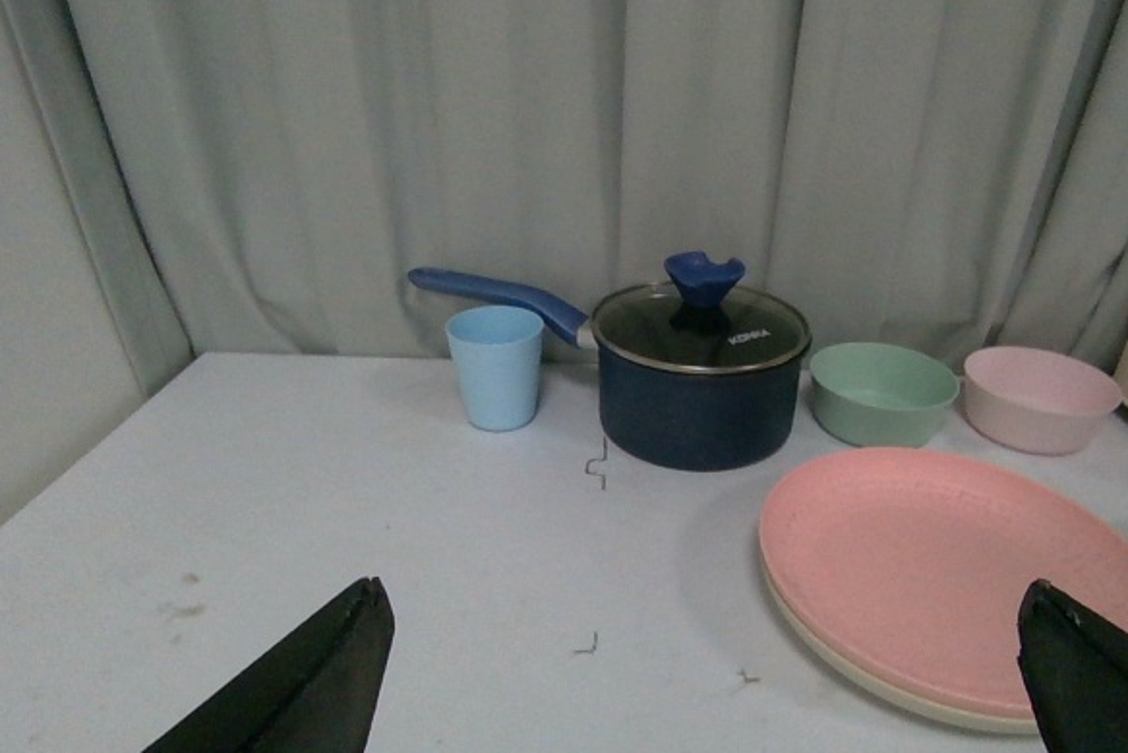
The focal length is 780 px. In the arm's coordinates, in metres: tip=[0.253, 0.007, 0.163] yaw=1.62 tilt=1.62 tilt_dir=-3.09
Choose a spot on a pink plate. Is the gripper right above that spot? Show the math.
Pink plate: at (958, 570)
Spot straight below the gripper: below the picture
Error right in the picture ≈ 0.212 m
Error up in the picture ≈ 0.299 m
Picture right, in the arm's axes = (cos(yaw), sin(yaw)) = (cos(1.62), sin(1.62)) = (-0.049, 0.999)
Picture up, in the arm's axes = (-sin(yaw), cos(yaw)) = (-0.999, -0.049)
Move = error right × picture right + error up × picture up = 0.212 × (-0.049, 0.999) + 0.299 × (-0.999, -0.049) = (-0.309, 0.197) m
Target = tip + move = (0.253, 0.007) + (-0.309, 0.197) = (-0.056, 0.204) m
Distance to move = √((-0.309)² + 0.197²) = 0.366 m
Lined up (within 0.02 m)? 0.366 ≥ 0.02, so no
